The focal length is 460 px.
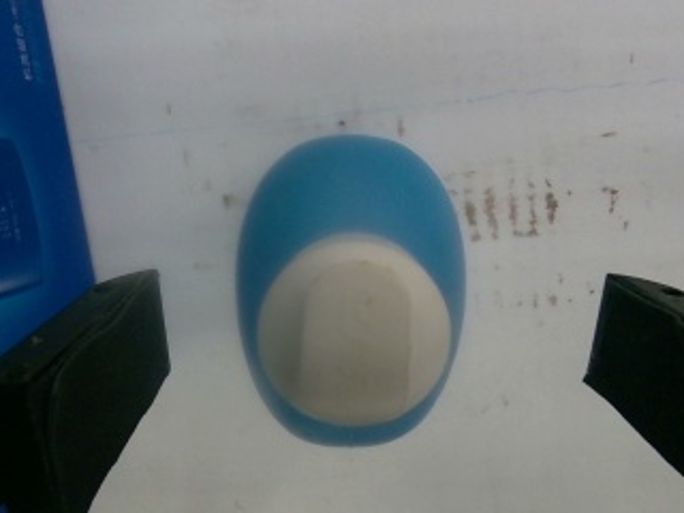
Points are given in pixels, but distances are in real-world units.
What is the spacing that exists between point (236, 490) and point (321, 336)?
0.277 m

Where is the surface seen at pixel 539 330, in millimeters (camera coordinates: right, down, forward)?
(117, 44, 277)

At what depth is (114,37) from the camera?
24.1 centimetres

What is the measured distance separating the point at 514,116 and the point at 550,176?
0.128ft

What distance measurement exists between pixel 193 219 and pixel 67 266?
7.0cm

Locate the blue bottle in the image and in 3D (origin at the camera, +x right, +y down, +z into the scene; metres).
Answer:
(353, 293), at (0.002, 0.005, 0.066)

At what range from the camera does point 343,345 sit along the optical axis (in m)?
0.066

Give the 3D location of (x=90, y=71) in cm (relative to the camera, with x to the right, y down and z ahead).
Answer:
(-13.6, -10.0, 24.4)

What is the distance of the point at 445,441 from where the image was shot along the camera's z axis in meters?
0.291

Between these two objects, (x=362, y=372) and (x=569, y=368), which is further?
(x=569, y=368)

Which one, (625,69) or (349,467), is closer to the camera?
(625,69)

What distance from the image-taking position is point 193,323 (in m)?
0.273

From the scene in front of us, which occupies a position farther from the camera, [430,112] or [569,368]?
[569,368]

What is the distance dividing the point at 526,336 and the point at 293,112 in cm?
18.7

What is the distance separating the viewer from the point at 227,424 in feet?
0.940

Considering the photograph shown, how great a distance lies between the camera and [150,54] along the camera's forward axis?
243mm

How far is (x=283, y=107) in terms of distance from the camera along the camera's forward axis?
249mm

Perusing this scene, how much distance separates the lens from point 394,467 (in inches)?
11.58
